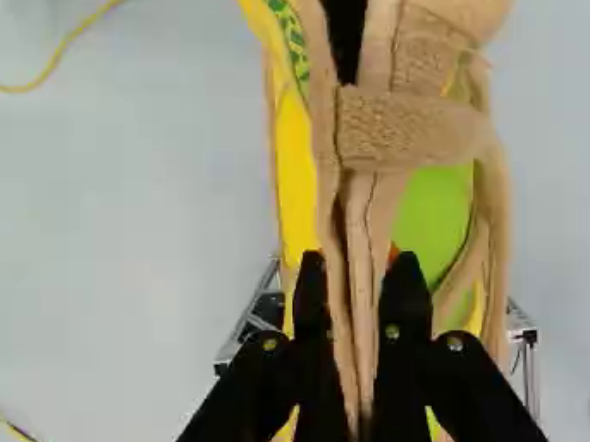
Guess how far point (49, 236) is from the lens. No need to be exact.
137 centimeters from the camera.
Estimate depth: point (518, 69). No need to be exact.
Its depth is about 104 centimeters.
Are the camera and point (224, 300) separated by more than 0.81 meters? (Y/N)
Y
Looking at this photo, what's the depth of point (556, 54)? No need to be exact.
Roughly 101 centimeters from the viewpoint.
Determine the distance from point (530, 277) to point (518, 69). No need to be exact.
My estimate is 64 centimeters.
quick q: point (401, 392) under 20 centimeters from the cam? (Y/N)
Y
